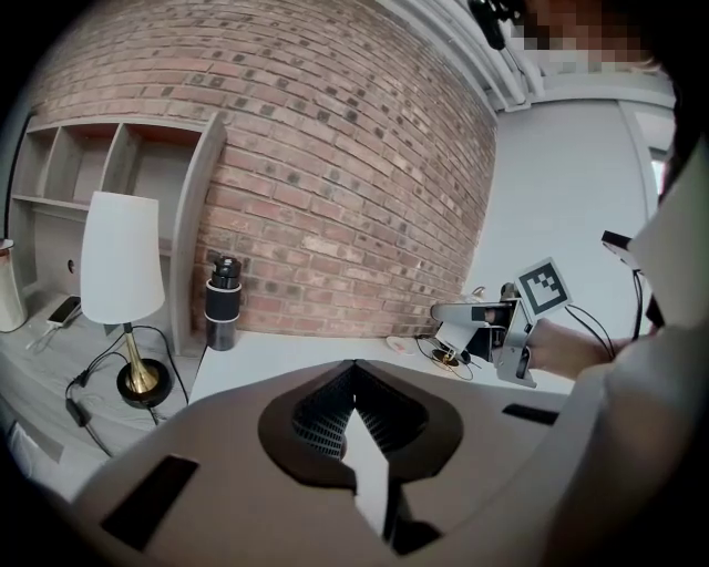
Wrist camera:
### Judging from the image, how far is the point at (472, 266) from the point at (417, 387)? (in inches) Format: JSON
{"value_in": 49.0}

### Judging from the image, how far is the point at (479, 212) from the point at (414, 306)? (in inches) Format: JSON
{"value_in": 30.6}

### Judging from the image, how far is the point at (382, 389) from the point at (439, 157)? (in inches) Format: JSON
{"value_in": 37.3}

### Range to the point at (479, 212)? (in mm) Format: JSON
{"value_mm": 904}

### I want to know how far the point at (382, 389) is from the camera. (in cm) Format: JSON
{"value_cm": 7.8}

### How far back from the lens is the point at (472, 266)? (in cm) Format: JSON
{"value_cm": 101.1}

